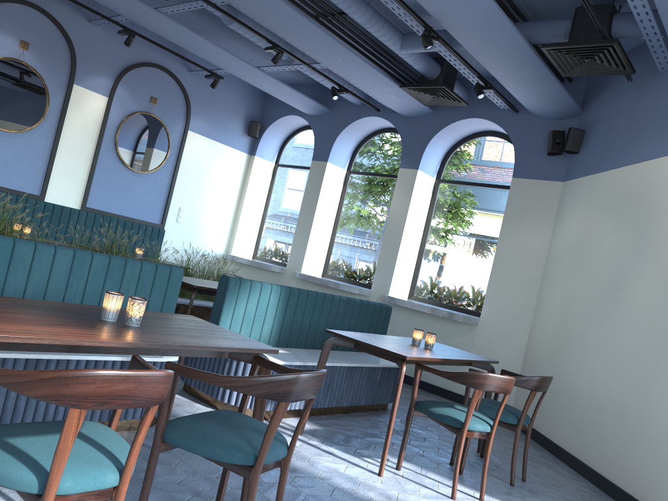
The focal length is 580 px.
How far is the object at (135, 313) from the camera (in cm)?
246.8
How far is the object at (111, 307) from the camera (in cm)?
245.5
